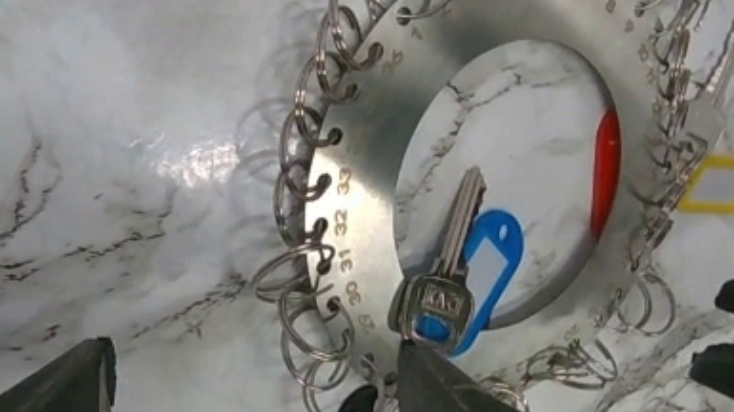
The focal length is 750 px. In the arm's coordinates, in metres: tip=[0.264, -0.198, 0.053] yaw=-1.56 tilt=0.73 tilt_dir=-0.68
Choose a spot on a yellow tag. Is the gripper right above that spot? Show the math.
Yellow tag: pixel (727, 182)
Where the gripper would land: (178, 293)
Offset right in the image ~ 0.215 m
Offset up in the image ~ 0.004 m
Image right, in the arm's axes = (cos(yaw), sin(yaw)) = (cos(-1.56), sin(-1.56)) = (0.011, -1.000)
Image up, in the arm's axes = (-sin(yaw), cos(yaw)) = (1.000, 0.011)
Move = offset right * image right + offset up * image up = 0.215 * (0.011, -1.000) + 0.004 * (1.000, 0.011) = (0.006, -0.215) m
Target = tip + move = (0.264, -0.198) + (0.006, -0.215) = (0.270, -0.413) m
Distance to move = sqrt(0.006**2 + (-0.215)**2) = 0.215 m
Lined up (within 0.02 m)? 0.215 >= 0.02, so no
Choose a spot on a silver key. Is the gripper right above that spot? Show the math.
Silver key: pixel (435, 302)
Where the gripper would land: (178, 293)
Offset right in the image ~ 0.073 m
Offset up in the image ~ -0.014 m
Image right, in the arm's axes = (cos(yaw), sin(yaw)) = (cos(-1.56), sin(-1.56)) = (0.011, -1.000)
Image up, in the arm's axes = (-sin(yaw), cos(yaw)) = (1.000, 0.011)
Move = offset right * image right + offset up * image up = 0.073 * (0.011, -1.000) + (-0.014) * (1.000, 0.011) = (-0.013, -0.073) m
Target = tip + move = (0.264, -0.198) + (-0.013, -0.073) = (0.251, -0.271) m
Distance to move = sqrt((-0.013)**2 + (-0.073)**2) = 0.074 m
Lined up (within 0.02 m)? 0.074 >= 0.02, so no
